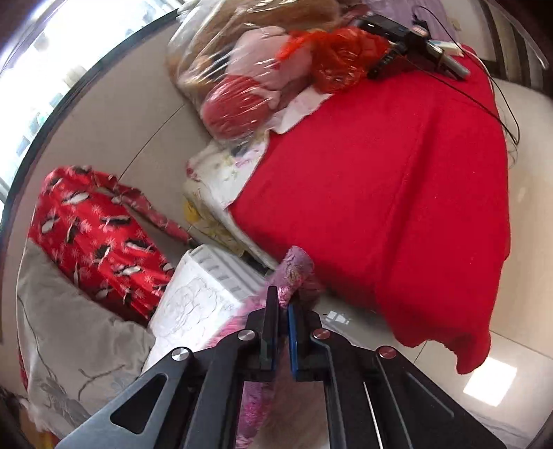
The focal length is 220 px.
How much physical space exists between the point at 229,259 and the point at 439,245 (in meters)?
0.276

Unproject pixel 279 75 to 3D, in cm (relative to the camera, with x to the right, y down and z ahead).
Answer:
(0.5, -28.7, 34.0)

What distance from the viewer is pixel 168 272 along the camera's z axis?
37.8cm

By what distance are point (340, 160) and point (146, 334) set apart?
1.260 ft

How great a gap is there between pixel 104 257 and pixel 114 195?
11.7 centimetres

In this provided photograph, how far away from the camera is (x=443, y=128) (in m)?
0.184

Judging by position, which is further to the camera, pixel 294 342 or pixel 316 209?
pixel 316 209

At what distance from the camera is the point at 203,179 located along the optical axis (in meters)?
0.472

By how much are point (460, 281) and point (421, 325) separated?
64 mm

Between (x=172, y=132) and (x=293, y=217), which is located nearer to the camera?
(x=293, y=217)

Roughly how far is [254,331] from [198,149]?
66.1 cm

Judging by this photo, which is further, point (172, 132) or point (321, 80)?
point (172, 132)

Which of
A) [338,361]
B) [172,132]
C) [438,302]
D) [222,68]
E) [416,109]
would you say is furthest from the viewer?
[172,132]

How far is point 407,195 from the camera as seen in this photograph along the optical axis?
0.602ft

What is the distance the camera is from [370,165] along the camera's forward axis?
22.6cm

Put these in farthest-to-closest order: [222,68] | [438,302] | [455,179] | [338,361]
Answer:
[222,68]
[455,179]
[438,302]
[338,361]

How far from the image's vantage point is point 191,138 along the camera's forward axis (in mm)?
601

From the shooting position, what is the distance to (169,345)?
0.779ft

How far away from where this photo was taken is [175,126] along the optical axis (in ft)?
1.825

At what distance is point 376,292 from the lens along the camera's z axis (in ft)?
0.609

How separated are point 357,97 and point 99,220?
496mm

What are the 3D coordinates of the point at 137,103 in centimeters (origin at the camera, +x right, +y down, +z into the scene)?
(-39.9, -35.4, 45.0)

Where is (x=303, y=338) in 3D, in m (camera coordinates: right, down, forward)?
(0.010, 0.043, 0.073)
